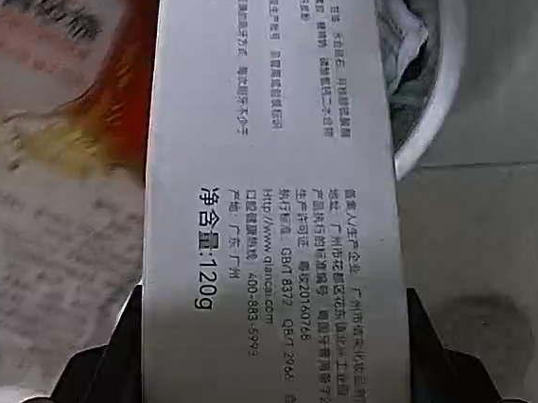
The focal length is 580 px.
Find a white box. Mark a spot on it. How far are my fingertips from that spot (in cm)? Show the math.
Where the fingertips would meet: at (284, 321), depth ≈ 12.9 cm
White box: at (274, 117), depth ≈ 10.4 cm
Forward = object depth − fingertip depth = 10.4 − 12.9 = -2.5 cm
Right of the fingertips ≈ -0.2 cm
Down from the fingertips ≈ -4.4 cm
Straight-line distance = √(forward² + right² + down²) = √((-2.5)² + (-0.2)² + (-4.4)²) = 5.1 cm
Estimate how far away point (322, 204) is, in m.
0.10
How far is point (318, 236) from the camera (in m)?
0.10
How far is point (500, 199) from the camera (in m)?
0.57
